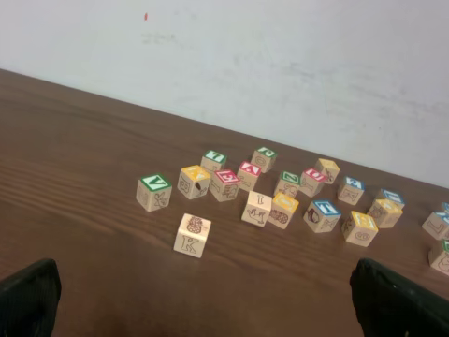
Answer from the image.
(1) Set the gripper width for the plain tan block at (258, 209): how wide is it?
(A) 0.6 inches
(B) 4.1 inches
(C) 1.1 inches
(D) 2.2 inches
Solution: (C) 1.1 inches
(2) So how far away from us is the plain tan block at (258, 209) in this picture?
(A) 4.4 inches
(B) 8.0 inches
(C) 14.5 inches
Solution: (C) 14.5 inches
